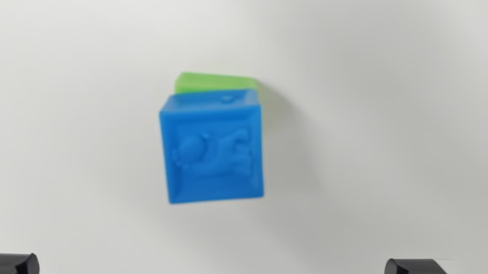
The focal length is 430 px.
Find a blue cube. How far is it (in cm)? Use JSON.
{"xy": [211, 130], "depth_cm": 23.1}
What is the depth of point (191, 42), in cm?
31.6
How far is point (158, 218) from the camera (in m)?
0.357
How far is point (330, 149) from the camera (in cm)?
33.9
